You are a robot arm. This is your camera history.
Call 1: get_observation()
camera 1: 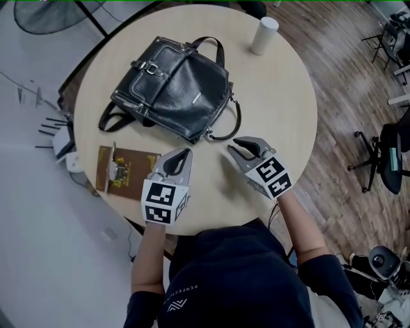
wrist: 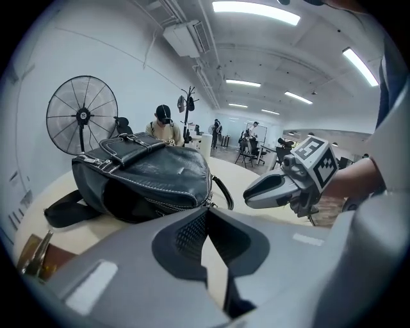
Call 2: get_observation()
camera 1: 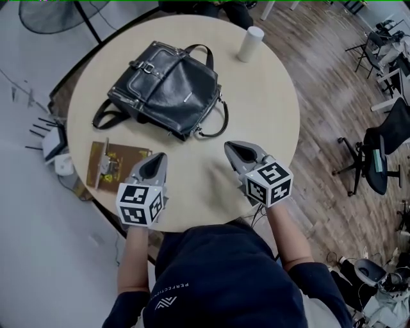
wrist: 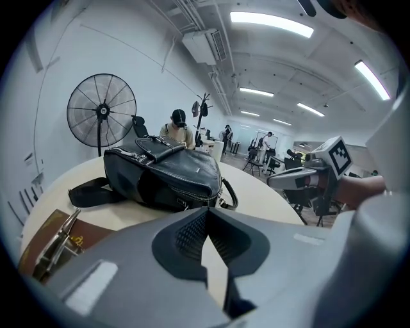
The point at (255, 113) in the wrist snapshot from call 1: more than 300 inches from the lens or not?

No.

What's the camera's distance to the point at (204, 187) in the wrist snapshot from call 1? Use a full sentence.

The range from the camera to the point at (204, 187) in the wrist snapshot from call 1 is 7.6 inches.

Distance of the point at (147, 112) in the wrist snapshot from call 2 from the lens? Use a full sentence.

Measured from the camera, the point at (147, 112) in the wrist snapshot from call 2 is 56.7 inches away.

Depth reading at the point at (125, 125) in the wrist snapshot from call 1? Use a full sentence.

The point at (125, 125) in the wrist snapshot from call 1 appears at a camera distance of 43.3 inches.

